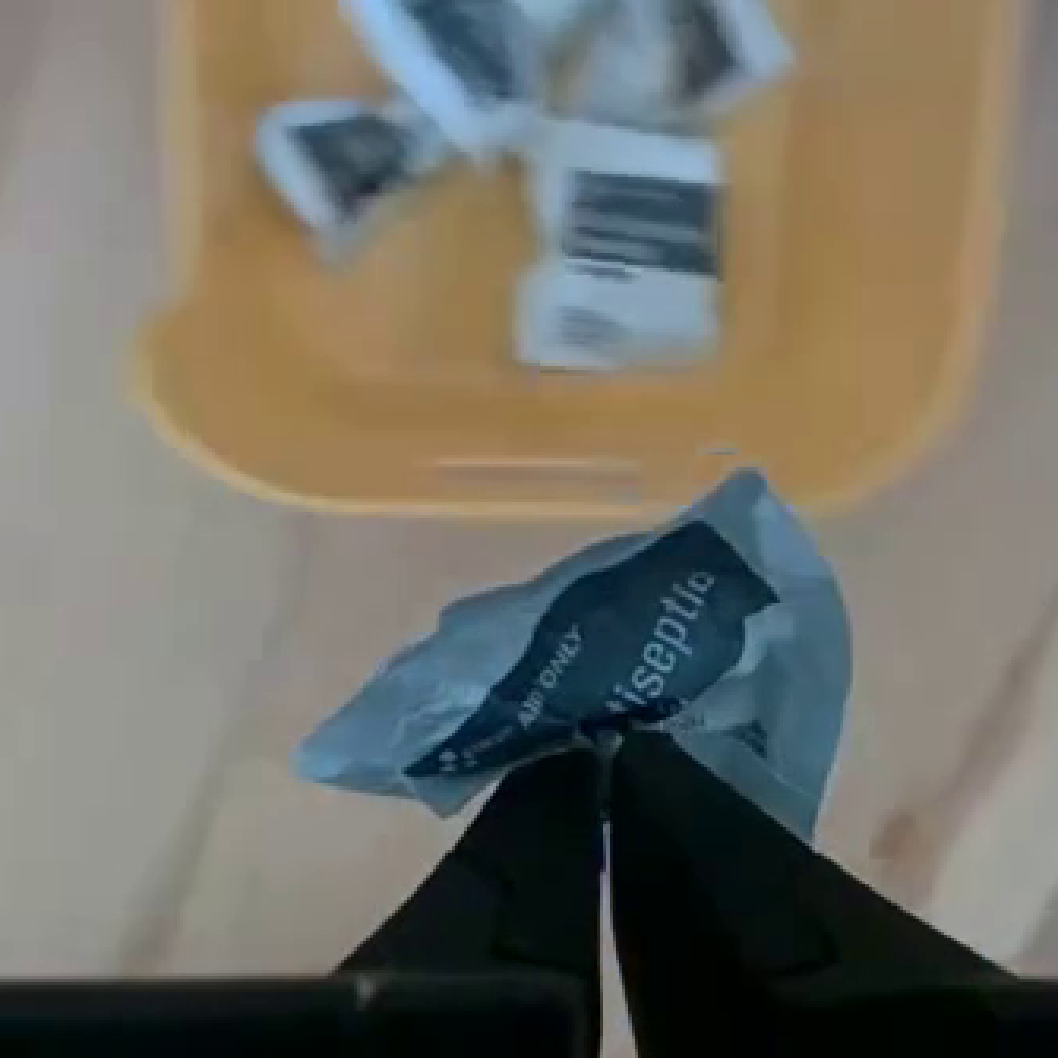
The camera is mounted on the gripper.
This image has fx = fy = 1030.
In the frame, which way do you look from the yellow tray at (339,390) to find the small white packet at (345,153): down or up?
Answer: up
Please say whether the small white packet at (345,153) is too wide for gripper fingers that open to 2 cm.
Answer: yes
Does the small white packet at (345,153) have to move left or right to be centred horizontally in the picture?
Answer: right
